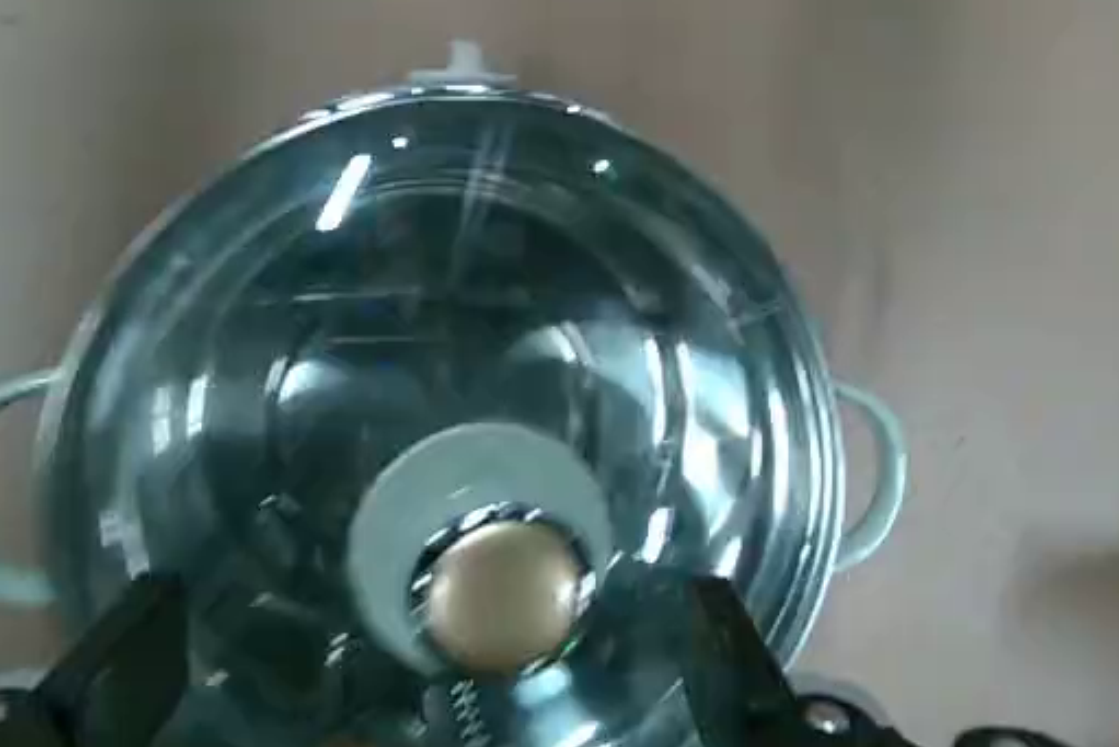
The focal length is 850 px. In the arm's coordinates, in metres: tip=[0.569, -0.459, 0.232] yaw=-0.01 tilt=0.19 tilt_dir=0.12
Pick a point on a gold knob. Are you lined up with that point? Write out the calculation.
Gold knob: pixel (495, 590)
Going straight down, the gripper lands at: (415, 502)
Offset right in the picture ~ 0.016 m
Offset up in the picture ~ -0.018 m
Picture right, in the arm's axes = (cos(yaw), sin(yaw)) = (cos(-0.01), sin(-0.01)) = (1.000, -0.010)
Picture up, in the arm's axes = (-sin(yaw), cos(yaw)) = (0.010, 1.000)
Move = offset right * picture right + offset up * picture up = 0.016 * (1.000, -0.010) + (-0.018) * (0.010, 1.000) = (0.016, -0.018) m
New position = tip + move = (0.569, -0.459) + (0.016, -0.018) = (0.585, -0.477) m
Distance to move = sqrt(0.016**2 + (-0.018)**2) = 0.024 m
Lined up (within 0.02 m)? 0.024 >= 0.02, so no
